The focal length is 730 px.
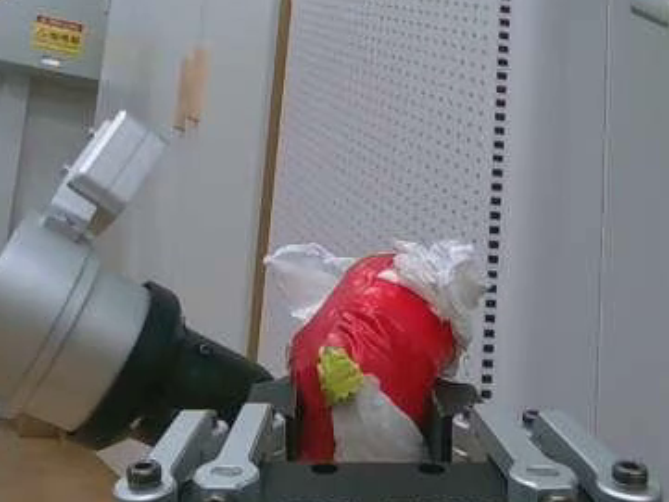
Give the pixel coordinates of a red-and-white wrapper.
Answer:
(375, 341)

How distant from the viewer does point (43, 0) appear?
9.635ft

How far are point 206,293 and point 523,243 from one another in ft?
2.50

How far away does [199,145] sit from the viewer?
147.9 cm

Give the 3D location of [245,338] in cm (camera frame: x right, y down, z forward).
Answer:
(-14.3, 13.9, 116.2)

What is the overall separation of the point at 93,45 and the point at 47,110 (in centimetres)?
34.3

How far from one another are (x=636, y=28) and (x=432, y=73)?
0.23 meters

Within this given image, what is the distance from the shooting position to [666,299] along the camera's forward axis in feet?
2.56

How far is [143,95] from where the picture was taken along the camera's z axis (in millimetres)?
1955

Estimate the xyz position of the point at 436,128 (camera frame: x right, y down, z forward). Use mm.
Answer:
(110, -133, 789)

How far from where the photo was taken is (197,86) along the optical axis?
152.5cm

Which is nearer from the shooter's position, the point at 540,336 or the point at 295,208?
the point at 540,336

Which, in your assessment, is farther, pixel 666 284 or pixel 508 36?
pixel 666 284

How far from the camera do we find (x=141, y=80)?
2004mm

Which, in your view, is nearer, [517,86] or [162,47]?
[517,86]

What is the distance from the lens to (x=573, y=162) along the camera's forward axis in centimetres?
71.8

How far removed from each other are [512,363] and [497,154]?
0.20 meters

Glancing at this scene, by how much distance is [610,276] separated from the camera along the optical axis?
28.94 inches
